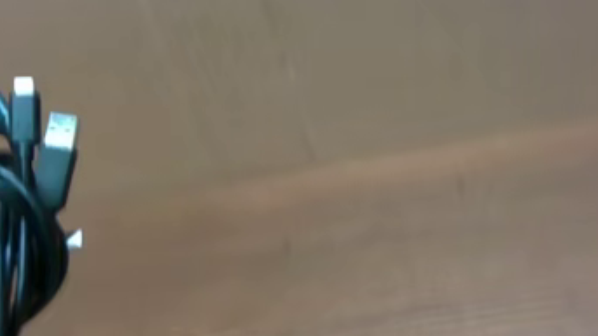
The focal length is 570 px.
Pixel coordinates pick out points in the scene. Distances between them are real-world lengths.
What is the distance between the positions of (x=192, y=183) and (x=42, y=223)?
0.526m

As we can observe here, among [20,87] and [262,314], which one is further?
[262,314]

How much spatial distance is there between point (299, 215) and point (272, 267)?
0.083 m

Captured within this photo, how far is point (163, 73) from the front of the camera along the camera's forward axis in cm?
67.1

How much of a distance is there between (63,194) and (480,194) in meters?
0.406

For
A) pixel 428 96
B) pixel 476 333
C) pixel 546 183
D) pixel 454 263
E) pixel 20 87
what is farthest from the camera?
pixel 428 96

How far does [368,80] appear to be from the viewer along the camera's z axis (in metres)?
0.635

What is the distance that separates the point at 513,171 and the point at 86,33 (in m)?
0.497

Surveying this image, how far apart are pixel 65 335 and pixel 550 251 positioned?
0.443 meters

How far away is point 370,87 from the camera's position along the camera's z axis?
2.093 feet

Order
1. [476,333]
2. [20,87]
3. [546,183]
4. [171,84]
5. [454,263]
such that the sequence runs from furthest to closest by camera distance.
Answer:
1. [171,84]
2. [546,183]
3. [454,263]
4. [476,333]
5. [20,87]

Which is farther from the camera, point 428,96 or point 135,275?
point 428,96

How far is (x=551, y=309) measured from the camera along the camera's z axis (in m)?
0.395

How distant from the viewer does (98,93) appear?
699mm

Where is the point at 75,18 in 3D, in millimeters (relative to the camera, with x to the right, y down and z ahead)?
(-260, -174, 655)

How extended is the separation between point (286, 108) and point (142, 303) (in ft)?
0.903

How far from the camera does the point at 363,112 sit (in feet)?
2.142

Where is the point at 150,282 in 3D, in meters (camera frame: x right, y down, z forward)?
(-0.152, 0.118, 0.568)

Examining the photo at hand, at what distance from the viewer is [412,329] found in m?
0.416

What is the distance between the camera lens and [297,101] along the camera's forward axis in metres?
0.660

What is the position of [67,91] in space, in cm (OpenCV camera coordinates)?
(-29.2, -9.6, 70.5)

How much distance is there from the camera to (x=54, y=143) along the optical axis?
233 millimetres

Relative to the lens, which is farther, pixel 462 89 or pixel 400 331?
pixel 462 89
